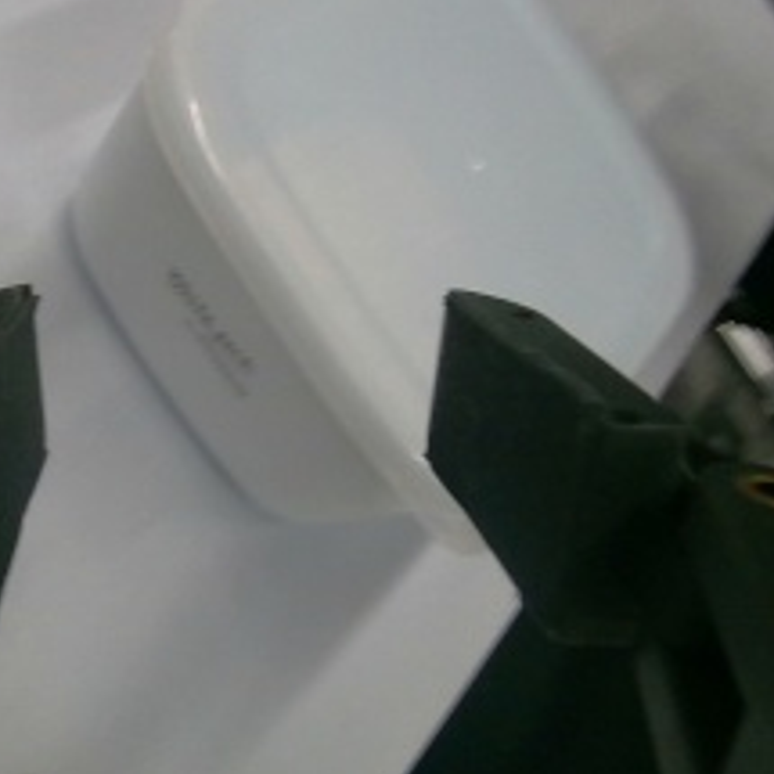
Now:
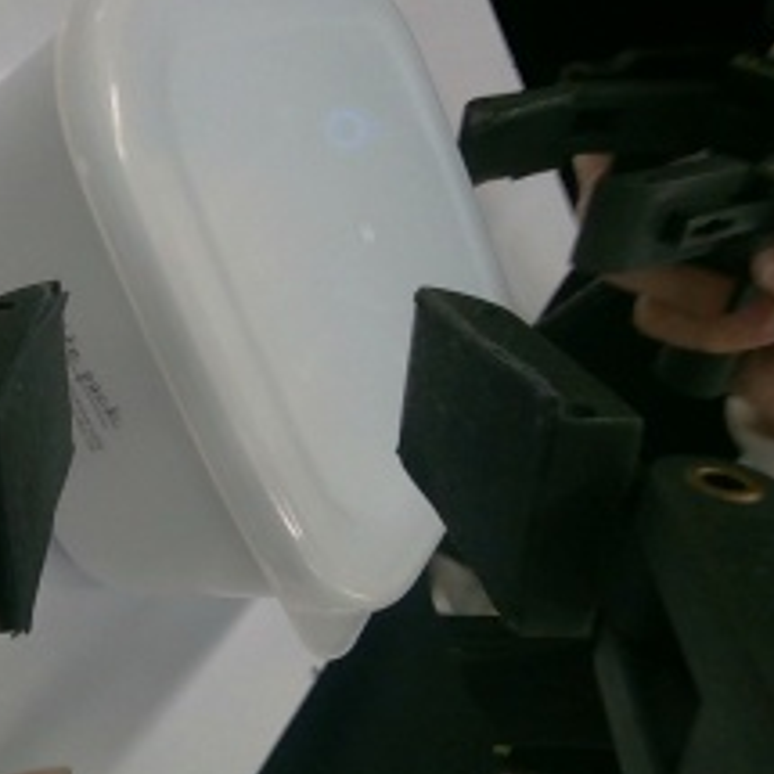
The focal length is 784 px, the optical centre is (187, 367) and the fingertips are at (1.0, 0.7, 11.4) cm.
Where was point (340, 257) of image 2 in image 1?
[449, 192]
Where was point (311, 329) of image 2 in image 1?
[423, 269]
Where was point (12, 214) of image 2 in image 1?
[149, 218]
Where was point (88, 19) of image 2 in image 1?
[168, 41]
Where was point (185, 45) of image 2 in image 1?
[264, 42]
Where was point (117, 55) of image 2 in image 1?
[192, 69]
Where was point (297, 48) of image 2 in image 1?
[384, 15]
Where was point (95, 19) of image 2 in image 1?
[172, 40]
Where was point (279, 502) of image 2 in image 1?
[400, 432]
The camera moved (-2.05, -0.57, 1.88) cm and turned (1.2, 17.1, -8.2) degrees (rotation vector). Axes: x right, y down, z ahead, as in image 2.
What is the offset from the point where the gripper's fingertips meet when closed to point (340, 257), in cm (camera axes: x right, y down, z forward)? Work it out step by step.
Same point in image 1: (449, 192)
Lens distortion: small
Without the rotation = (449, 192) rotated by (-1.2, -17.1, 8.2) degrees = (226, 239)
Disparity in x = 226 - 340 = -114 px
Pixels from centre = 226 - 187 = 39 px
Depth = (focal length * move right - pixels from centre * move ahead) / disparity = (784 * (-2.05) - 39 * 1.88) / (-114) = (-1607.2 - 73.32) / (-114) = -1680.52 / (-114) = 14.7 cm
Right of the camera = (x - centre x) * depth / focal length = (340 - 187) * 14.7 / 784 = 2.9 cm
Down from the camera = (y - centre y) * depth / focal length = (257 - 367) * 14.7 / 784 = -2.1 cm
Offset = (right, down, depth) - fingertips = (2.9, -2.1, 14.7) - (1.0, 0.7, 11.4) = (1.9, -2.8, 3.3) cm
If I closed now, would that point be between the fingertips? no
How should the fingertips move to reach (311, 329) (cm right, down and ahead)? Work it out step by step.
Same point in image 1: (423, 269)
Lens distortion: small
Without the rotation = (423, 269) rotated by (-1.2, -17.1, 8.2) degrees = (193, 306)
Disparity in x = 193 - 311 = -118 px
Pixels from centre = 193 - 187 = 6 px
Depth = (focal length * move right - pixels from centre * move ahead) / disparity = (784 * (-2.05) - 6 * 1.88) / (-118) = (-1607.2 - 11.28) / (-118) = -1618.48 / (-118) = 13.7 cm
Right of the camera = (x - centre x) * depth / focal length = (311 - 187) * 13.7 / 784 = 2.2 cm
Down from the camera = (y - centre y) * depth / focal length = (329 - 367) * 13.7 / 784 = -0.7 cm
Offset = (right, down, depth) - fingertips = (2.2, -0.7, 13.7) - (1.0, 0.7, 11.4) = (1.2, -1.4, 2.3) cm
If I closed now, would that point be between the fingertips? no
